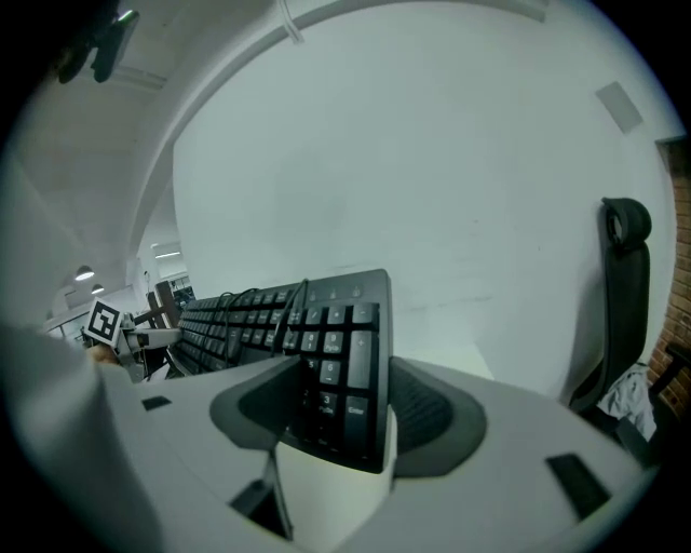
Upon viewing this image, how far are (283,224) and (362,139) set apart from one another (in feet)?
1.118

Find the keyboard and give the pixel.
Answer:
(335,355)

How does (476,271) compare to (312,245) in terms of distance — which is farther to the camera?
(312,245)

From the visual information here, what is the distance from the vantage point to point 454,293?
388 mm

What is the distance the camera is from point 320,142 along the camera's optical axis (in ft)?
1.284

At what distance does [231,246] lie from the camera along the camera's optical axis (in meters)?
0.585

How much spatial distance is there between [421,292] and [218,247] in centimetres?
81.8

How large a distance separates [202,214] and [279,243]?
0.514 meters

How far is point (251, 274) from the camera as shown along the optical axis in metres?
0.586

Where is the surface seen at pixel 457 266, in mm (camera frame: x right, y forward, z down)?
(283, 372, -26)

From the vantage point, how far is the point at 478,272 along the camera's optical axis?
0.356 m

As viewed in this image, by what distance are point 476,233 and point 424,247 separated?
14.1 centimetres

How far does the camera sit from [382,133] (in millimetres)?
342

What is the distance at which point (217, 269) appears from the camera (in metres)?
0.648

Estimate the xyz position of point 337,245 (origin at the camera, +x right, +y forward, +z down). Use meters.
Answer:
(-0.027, 0.455, -0.087)

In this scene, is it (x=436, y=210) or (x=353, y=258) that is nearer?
(x=436, y=210)

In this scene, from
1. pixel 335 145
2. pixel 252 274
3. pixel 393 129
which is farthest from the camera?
pixel 252 274

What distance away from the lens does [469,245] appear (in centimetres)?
35.2
